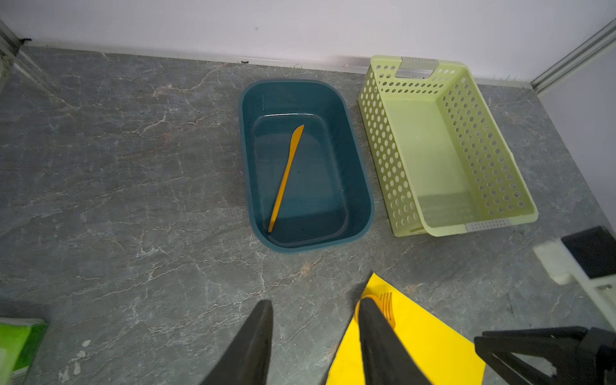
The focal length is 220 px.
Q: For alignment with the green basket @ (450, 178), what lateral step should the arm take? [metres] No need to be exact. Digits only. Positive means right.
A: +0.27
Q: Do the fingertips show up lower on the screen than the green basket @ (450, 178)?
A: yes
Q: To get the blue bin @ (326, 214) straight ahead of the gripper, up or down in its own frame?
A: down
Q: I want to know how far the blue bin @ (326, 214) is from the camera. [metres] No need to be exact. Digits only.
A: 0.34
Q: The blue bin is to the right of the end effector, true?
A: yes
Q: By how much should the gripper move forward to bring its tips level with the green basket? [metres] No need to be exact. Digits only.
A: 0.32
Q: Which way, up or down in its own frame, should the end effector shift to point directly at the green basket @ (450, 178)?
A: down
